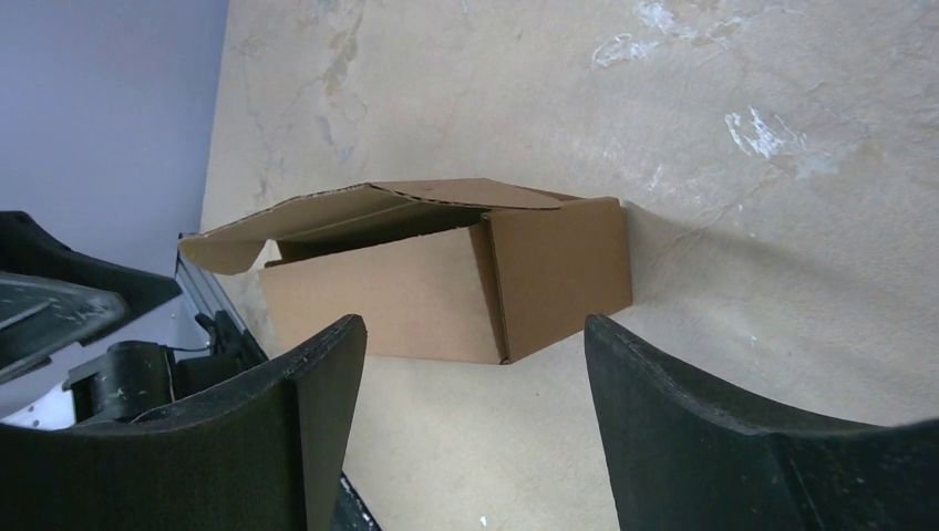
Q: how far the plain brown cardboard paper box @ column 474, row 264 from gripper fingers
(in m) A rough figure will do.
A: 0.02 m
